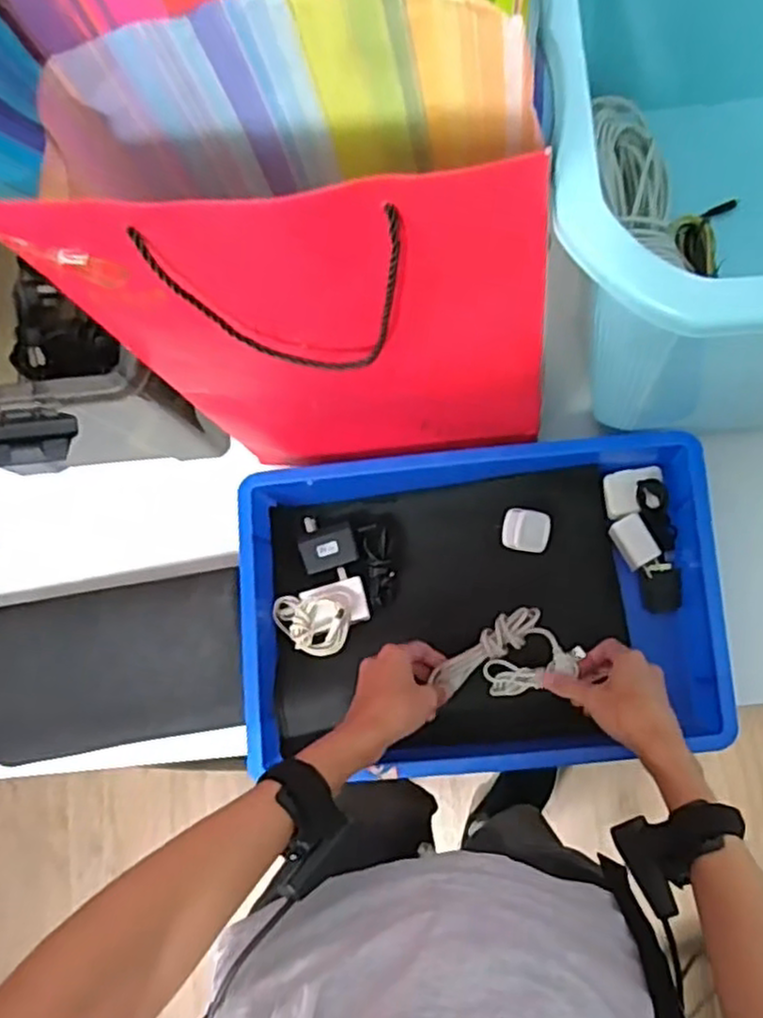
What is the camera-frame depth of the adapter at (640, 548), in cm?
69.0
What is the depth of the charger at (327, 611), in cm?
68.7
